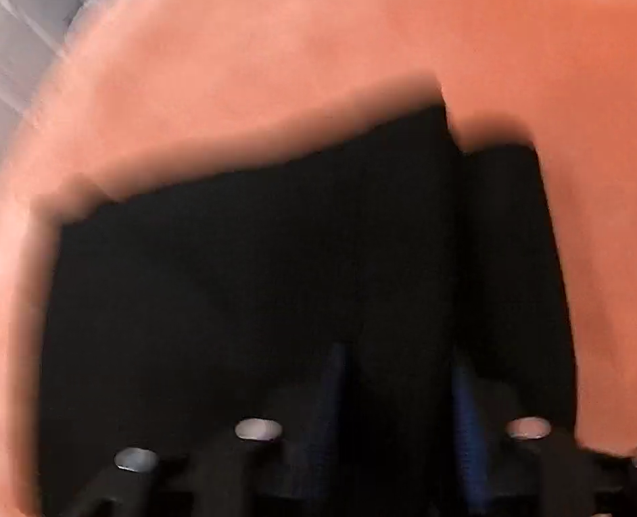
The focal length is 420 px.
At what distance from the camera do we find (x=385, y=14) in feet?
0.809

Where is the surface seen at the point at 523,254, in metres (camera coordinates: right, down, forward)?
(0.067, -0.001, 0.124)

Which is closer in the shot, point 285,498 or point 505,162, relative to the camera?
point 285,498

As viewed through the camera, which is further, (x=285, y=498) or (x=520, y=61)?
(x=520, y=61)

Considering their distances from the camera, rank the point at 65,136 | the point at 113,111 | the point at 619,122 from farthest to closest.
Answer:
the point at 65,136
the point at 113,111
the point at 619,122

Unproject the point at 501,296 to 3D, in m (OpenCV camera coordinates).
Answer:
(0.058, 0.012, 0.122)

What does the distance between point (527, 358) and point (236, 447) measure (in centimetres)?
8.8

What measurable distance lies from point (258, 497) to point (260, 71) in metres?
0.293

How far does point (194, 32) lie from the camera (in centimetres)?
40.7

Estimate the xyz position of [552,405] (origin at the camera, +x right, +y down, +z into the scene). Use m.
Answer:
(0.070, 0.047, 0.108)

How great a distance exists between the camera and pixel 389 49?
0.753 feet

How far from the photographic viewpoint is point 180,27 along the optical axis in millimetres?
444

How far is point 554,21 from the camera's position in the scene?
0.176m

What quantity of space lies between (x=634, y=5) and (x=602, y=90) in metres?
0.080

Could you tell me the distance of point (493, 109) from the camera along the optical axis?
17.7cm

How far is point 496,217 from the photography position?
0.433 ft

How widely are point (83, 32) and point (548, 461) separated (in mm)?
1331

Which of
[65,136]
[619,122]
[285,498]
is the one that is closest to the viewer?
[285,498]

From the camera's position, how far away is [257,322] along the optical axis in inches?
6.79

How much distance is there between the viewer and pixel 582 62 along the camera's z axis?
0.159 metres

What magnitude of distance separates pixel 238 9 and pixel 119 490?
0.432 metres

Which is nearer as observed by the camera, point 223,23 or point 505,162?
point 505,162

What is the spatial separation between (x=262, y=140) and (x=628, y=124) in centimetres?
20.9
